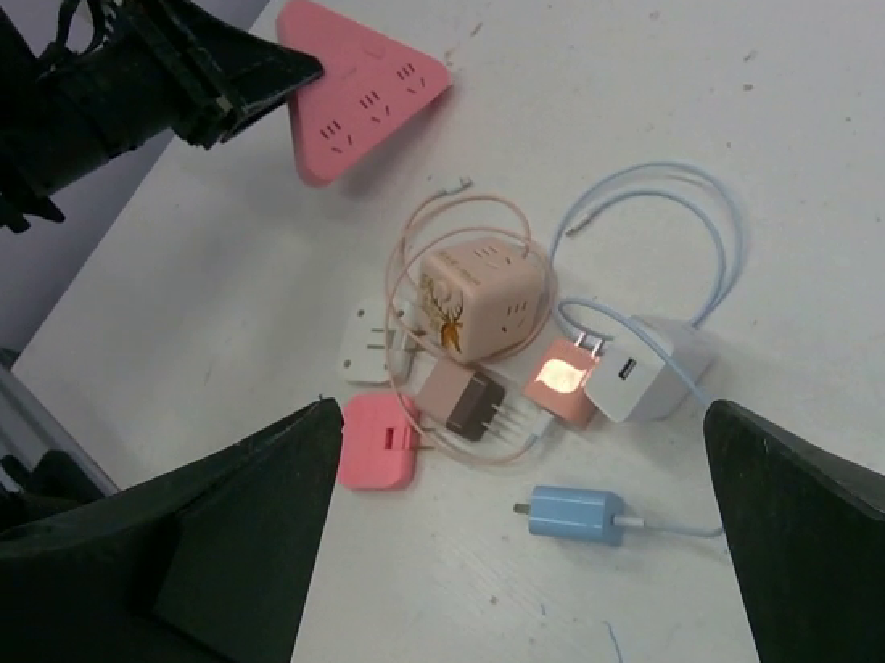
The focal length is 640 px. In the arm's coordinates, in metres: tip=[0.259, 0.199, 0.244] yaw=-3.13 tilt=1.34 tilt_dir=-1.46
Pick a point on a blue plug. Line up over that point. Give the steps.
Blue plug: pixel (567, 514)
Where the gripper would land: (683, 541)
Gap right in the picture ~ -0.052 m
Gap up in the picture ~ 0.012 m
Picture right, in the arm's axes = (cos(yaw), sin(yaw)) = (cos(-3.13), sin(-3.13)) = (-1.000, -0.012)
Picture up, in the arm's axes = (-sin(yaw), cos(yaw)) = (0.012, -1.000)
Move = gap right * picture right + gap up * picture up = -0.052 * (-1.000, -0.012) + 0.012 * (0.012, -1.000) = (0.052, -0.011) m
New position = tip + move = (0.259, 0.199) + (0.052, -0.011) = (0.311, 0.188) m
Distance to move = sqrt(0.052**2 + (-0.011)**2) = 0.053 m
Lined up before moving (within 0.02 m)? 0.053 >= 0.02, so no
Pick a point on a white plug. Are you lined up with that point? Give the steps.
White plug: pixel (631, 385)
Where the gripper would land: (683, 541)
Gap right in the picture ~ -0.009 m
Gap up in the picture ~ 0.071 m
Picture right, in the arm's axes = (cos(yaw), sin(yaw)) = (cos(-3.13), sin(-3.13)) = (-1.000, -0.012)
Picture up, in the arm's axes = (-sin(yaw), cos(yaw)) = (0.012, -1.000)
Move = gap right * picture right + gap up * picture up = -0.009 * (-1.000, -0.012) + 0.071 * (0.012, -1.000) = (0.010, -0.071) m
New position = tip + move = (0.259, 0.199) + (0.010, -0.071) = (0.269, 0.128) m
Distance to move = sqrt(0.010**2 + (-0.071)**2) = 0.072 m
Lined up (within 0.02 m)? 0.072 >= 0.02, so no
